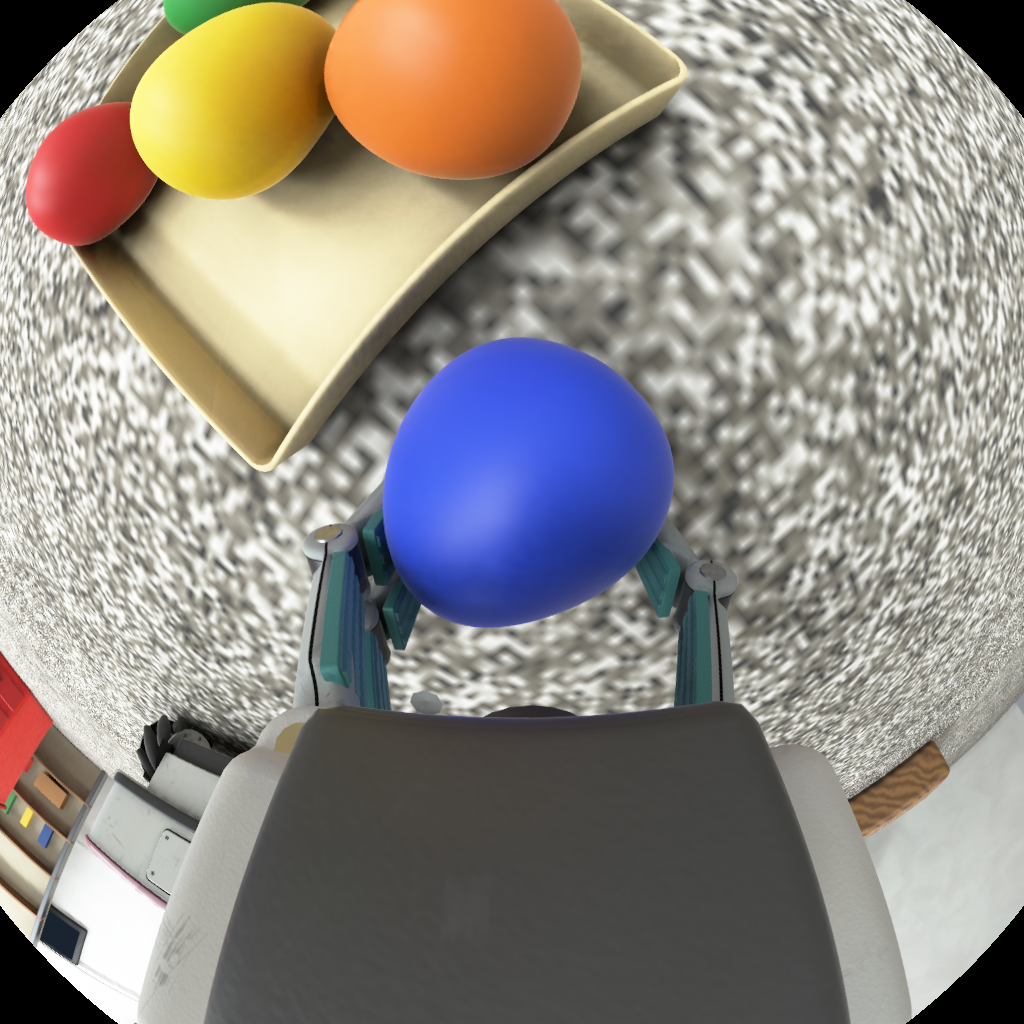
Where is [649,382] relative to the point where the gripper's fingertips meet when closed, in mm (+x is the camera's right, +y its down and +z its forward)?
(51, -61, 13)

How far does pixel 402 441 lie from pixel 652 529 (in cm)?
6.2

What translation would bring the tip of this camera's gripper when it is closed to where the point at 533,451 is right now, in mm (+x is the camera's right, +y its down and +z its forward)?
(-1, -19, -66)

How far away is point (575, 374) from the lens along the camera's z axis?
0.073 meters

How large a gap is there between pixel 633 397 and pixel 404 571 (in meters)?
0.064

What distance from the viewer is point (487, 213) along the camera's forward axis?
90 millimetres

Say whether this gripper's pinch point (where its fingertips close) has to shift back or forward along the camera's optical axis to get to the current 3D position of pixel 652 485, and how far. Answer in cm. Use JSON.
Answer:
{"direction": "back", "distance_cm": 5.3}

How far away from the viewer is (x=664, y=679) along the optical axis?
0.229 metres

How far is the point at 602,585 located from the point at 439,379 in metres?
0.062

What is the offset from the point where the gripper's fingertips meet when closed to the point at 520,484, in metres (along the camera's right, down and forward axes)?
(-0.003, -0.014, -0.066)

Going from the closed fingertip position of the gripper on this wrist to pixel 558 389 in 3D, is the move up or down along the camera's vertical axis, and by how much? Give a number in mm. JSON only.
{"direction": "up", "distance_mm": 32}

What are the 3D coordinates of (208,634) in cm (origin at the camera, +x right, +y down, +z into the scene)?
(-24.1, 9.7, 23.2)

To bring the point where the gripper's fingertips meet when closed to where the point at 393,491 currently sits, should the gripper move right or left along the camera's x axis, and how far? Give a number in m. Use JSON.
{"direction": "left", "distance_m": 0.031}

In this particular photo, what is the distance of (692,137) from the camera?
0.304 feet

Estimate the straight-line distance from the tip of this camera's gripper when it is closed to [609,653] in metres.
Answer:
0.125

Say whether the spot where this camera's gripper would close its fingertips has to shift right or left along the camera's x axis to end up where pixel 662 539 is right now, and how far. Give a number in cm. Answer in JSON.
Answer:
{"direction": "right", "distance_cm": 4.0}

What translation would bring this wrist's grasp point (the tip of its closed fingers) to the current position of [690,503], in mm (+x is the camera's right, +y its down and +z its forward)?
(79, -13, 37)

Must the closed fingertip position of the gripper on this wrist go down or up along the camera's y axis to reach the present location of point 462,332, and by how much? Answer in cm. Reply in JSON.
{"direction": "up", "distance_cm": 7.8}

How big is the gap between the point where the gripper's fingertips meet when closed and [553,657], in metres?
0.117

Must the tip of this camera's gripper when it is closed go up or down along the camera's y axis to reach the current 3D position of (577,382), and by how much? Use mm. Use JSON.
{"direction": "up", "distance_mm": 34}
